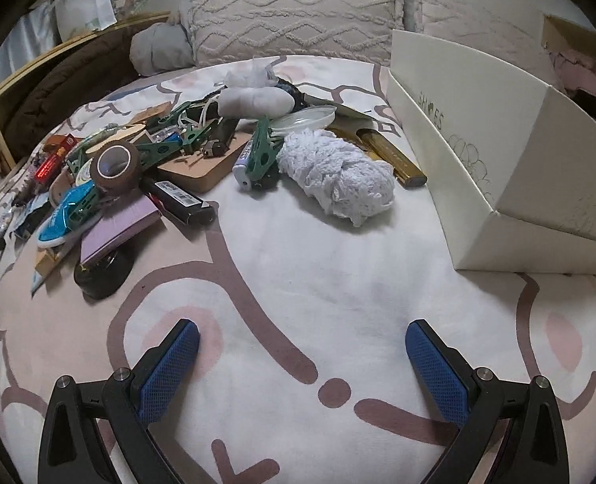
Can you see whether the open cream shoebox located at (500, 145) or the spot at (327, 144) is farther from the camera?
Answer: The spot at (327, 144).
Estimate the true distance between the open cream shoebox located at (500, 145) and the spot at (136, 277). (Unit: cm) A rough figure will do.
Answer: 21 centimeters.
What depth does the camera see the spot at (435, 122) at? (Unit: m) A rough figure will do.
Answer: 0.15 meters.
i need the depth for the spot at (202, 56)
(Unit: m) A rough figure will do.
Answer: 0.55 meters.
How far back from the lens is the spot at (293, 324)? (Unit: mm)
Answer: 106 millimeters.
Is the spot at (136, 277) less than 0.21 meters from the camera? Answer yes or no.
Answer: Yes.
